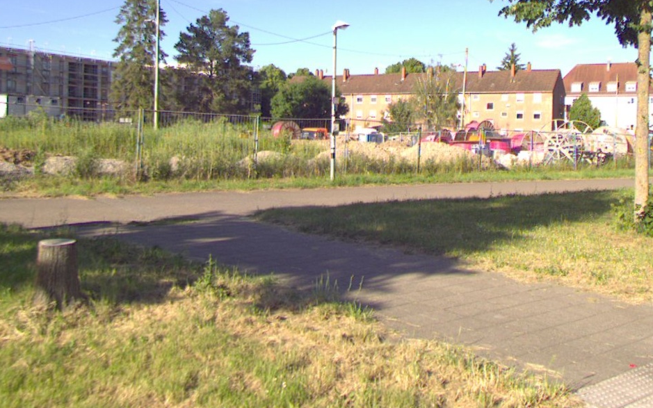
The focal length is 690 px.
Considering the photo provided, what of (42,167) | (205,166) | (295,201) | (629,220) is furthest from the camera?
(205,166)

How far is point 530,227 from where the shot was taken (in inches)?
458

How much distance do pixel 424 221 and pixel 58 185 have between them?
8850 millimetres

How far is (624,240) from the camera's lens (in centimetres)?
1087

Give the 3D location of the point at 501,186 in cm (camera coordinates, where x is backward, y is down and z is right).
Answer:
(-2100, -53, 533)

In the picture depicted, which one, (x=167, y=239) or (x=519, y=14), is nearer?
(x=167, y=239)

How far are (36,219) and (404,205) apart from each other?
6652mm

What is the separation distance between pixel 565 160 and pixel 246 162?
16805mm

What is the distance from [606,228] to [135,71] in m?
72.5

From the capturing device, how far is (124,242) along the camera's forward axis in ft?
26.4

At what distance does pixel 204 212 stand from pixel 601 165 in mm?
24710

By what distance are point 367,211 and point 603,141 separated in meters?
29.9

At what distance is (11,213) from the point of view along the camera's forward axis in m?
11.8

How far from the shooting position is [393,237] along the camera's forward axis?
9822 millimetres

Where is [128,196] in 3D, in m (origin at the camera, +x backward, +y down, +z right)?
(-14.75, -0.16, -4.21)

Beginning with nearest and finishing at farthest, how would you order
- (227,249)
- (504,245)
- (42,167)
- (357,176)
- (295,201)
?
(227,249) < (504,245) < (295,201) < (42,167) < (357,176)

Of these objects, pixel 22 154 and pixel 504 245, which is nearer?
pixel 504 245

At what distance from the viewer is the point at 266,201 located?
48.6 feet

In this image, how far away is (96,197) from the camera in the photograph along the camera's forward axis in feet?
47.4

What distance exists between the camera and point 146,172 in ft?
58.4

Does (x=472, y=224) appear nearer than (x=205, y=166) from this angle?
Yes

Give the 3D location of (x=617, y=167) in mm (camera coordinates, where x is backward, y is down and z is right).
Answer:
(-31877, -1645, 13546)

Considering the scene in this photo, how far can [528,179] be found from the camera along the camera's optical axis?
2415 centimetres
